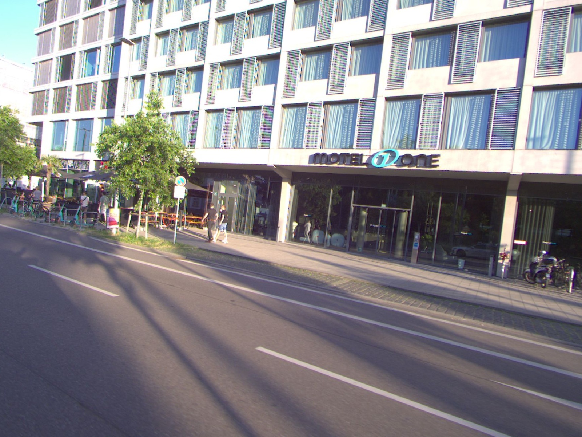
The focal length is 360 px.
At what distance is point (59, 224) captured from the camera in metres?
18.9

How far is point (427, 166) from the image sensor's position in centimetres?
1606

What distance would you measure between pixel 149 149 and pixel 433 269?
1347 cm

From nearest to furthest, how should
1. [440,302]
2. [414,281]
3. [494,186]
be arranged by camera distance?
[440,302]
[414,281]
[494,186]

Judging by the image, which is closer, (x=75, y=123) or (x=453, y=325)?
(x=453, y=325)

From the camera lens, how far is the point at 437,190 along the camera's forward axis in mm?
18008

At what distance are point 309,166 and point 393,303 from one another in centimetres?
1095

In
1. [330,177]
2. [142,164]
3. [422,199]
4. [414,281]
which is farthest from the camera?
[422,199]

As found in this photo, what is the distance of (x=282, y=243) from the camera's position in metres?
21.5

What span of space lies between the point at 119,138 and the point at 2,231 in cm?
547

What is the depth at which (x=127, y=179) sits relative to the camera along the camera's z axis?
50.2 feet

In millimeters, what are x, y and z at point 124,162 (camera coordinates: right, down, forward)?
(-6987, -2247, 14776)

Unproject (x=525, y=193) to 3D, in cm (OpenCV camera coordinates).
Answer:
(1024, -105, 1630)

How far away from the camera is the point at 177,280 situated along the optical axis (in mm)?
8220

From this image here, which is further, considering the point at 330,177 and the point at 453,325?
the point at 330,177

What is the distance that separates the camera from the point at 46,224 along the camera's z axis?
18462 mm

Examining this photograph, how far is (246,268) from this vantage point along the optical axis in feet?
38.7

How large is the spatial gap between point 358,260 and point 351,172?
15.7 ft

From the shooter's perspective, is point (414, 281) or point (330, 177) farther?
point (330, 177)

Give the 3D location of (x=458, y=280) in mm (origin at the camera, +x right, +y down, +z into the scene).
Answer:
(6376, 2276, 13958)

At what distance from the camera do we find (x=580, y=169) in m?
13.6

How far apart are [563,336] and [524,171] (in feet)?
27.3

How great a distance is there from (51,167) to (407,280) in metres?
25.3
